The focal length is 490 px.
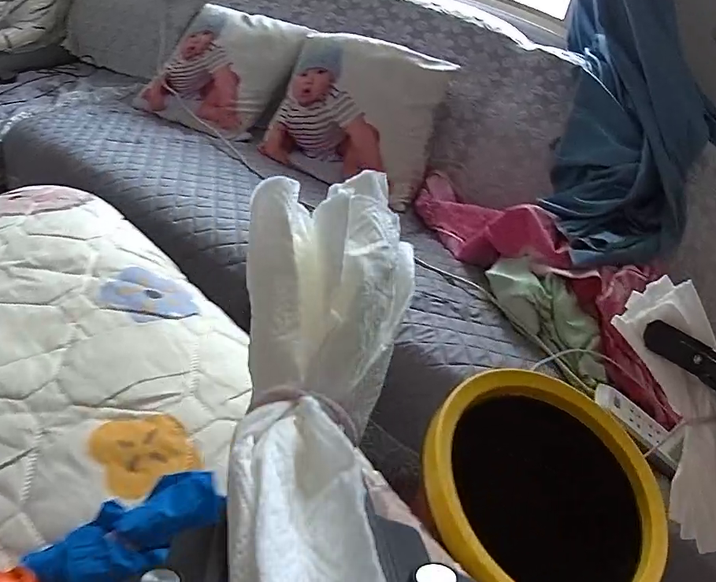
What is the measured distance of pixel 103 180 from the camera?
81.7 cm

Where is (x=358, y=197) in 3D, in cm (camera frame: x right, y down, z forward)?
(0.1, -3.1, 15.6)

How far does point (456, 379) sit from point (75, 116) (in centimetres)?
111.3

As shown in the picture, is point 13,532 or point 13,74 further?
point 13,74

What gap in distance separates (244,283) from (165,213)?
209mm

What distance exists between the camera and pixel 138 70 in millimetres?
1476

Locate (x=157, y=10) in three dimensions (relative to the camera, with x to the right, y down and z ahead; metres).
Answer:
(-0.653, -1.032, 1.411)

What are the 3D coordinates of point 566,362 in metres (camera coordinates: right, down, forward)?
(0.330, 0.101, 0.707)

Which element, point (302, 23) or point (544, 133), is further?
point (302, 23)

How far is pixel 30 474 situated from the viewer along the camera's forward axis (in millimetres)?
220

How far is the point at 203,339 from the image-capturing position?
0.35 meters

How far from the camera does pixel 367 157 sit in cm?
102.5

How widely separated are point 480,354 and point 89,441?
53.5 centimetres

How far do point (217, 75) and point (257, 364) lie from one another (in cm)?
120.0

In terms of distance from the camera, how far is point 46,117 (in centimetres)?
101.4

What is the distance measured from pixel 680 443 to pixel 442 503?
0.49m

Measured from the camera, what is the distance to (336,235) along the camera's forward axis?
0.463 feet

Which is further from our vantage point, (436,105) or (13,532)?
(436,105)

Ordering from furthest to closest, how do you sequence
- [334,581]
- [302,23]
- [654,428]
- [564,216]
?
1. [302,23]
2. [564,216]
3. [654,428]
4. [334,581]

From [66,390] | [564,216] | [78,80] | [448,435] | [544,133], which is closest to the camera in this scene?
[66,390]

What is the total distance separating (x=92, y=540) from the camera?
180 mm

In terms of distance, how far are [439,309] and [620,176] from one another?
0.48 metres

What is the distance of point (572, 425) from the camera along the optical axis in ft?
1.58
